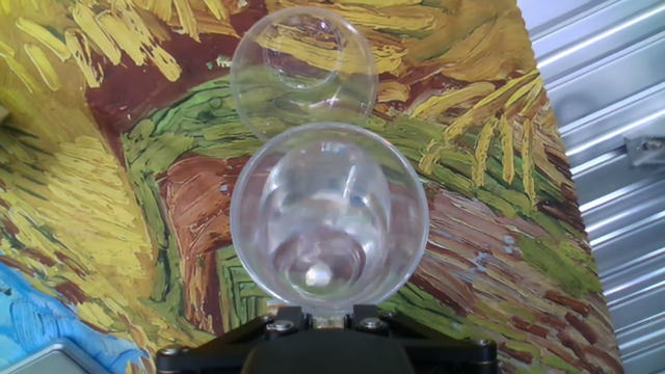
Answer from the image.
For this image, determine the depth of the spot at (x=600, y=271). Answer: 428 millimeters
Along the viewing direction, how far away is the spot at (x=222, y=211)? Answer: 370 millimeters
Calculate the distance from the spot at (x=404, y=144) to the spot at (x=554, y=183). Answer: 131 millimeters
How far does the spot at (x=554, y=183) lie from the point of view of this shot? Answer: 381 millimeters
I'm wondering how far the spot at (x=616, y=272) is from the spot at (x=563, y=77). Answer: 201 millimeters
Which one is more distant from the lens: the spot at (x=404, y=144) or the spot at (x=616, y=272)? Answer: the spot at (x=616, y=272)
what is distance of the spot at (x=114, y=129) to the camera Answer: 332 millimeters
